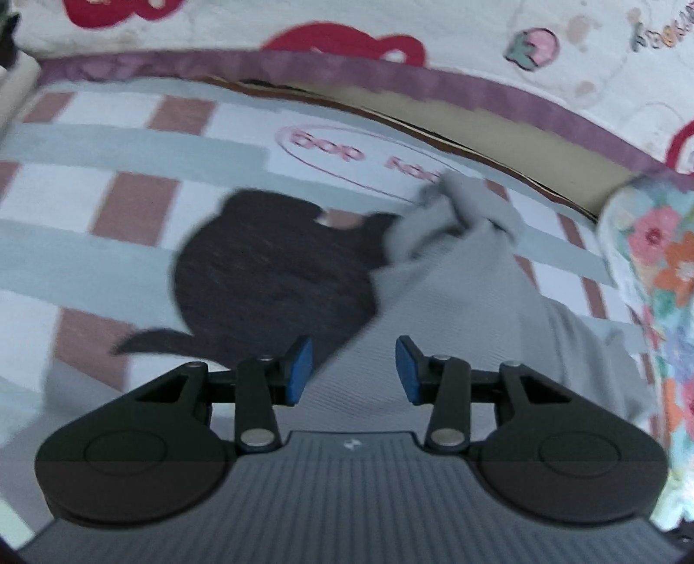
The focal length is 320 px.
1. Between the spot at [621, 225] and the spot at [395, 93], which is at greater depth?
The spot at [621, 225].
2. Quick one: depth of the spot at [561, 57]? [cm] Don't use digits.
Twenty-nine centimetres.
3. I want to know how far the spot at [450, 22] is from the camera. [cm] Don't use digits.
Twenty-seven centimetres.
